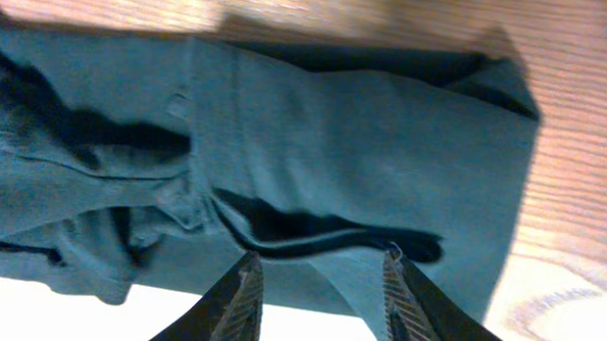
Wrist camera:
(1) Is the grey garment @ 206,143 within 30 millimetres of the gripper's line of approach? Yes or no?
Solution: No.
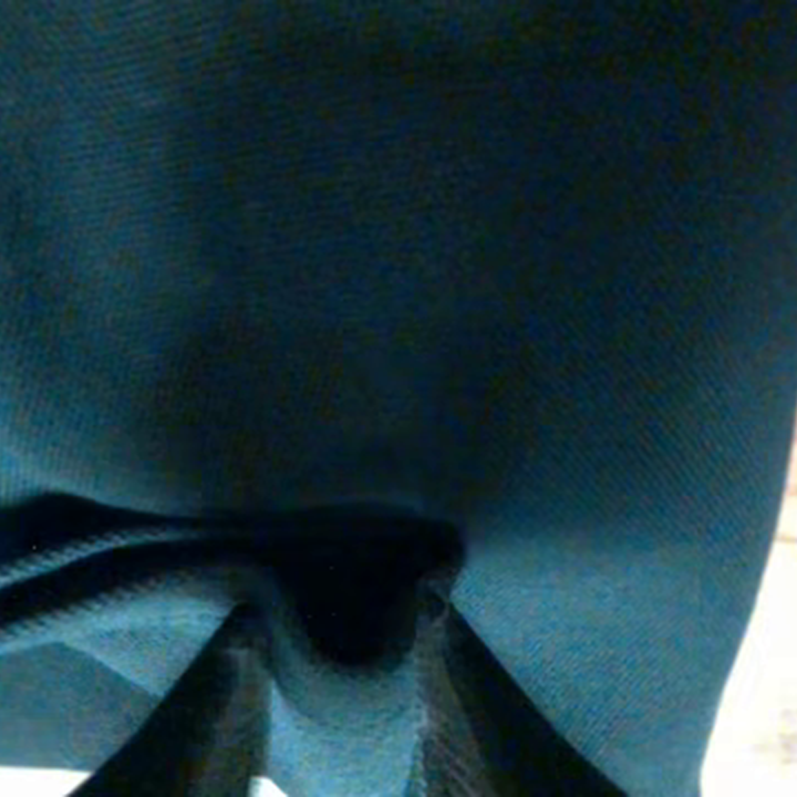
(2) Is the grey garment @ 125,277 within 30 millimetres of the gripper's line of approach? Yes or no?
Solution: No.
